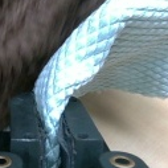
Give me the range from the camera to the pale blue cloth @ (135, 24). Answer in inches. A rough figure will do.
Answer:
4 inches
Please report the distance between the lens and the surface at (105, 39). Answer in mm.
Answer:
90 millimeters
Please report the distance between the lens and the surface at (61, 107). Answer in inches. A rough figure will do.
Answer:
4 inches
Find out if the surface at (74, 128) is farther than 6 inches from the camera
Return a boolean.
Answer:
false
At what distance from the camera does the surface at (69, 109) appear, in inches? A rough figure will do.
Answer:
4 inches
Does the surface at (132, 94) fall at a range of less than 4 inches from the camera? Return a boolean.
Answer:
false
